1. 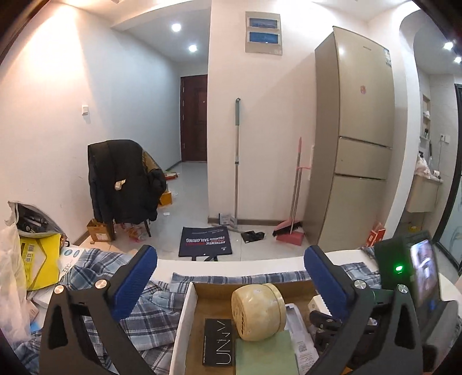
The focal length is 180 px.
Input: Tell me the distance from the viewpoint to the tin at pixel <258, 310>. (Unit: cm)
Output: The tin at pixel <258, 310> sits about 15.3 cm away.
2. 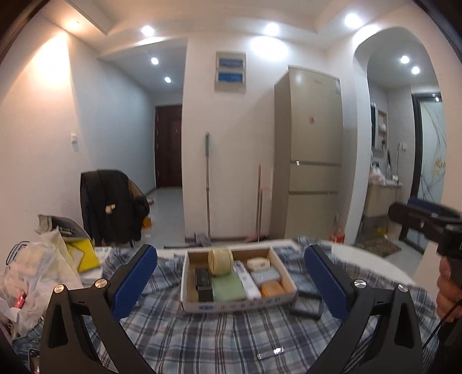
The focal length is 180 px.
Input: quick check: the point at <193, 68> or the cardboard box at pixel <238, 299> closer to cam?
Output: That would be the cardboard box at pixel <238, 299>.
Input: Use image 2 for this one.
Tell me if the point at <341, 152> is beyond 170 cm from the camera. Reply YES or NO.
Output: NO.
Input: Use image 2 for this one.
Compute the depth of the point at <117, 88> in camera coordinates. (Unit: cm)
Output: The depth is 201.4 cm.
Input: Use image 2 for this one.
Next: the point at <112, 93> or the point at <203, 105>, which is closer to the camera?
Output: The point at <203, 105> is closer to the camera.
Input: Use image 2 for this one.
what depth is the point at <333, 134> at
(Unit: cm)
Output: About 126.8 cm.
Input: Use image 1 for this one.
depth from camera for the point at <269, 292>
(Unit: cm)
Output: 17.3 cm or so.
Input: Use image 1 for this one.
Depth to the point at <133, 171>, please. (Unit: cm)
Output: Estimated at 114.2 cm.
